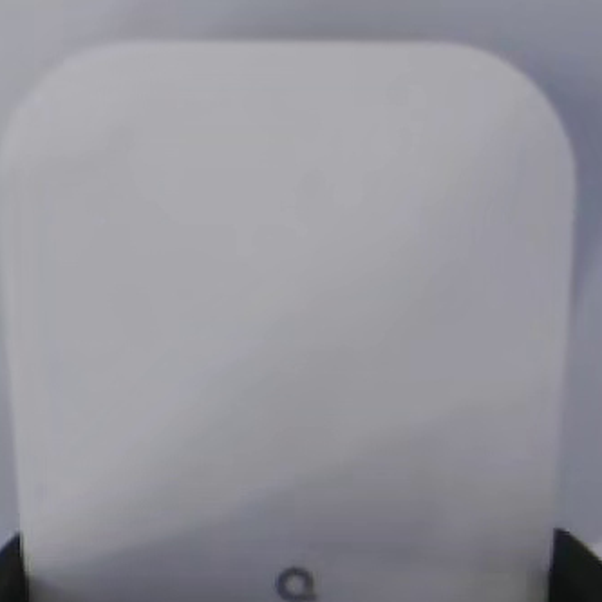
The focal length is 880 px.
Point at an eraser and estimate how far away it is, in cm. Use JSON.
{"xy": [286, 447], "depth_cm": 9.8}
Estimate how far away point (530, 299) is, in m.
0.096
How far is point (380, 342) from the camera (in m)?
0.096
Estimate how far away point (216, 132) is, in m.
0.092
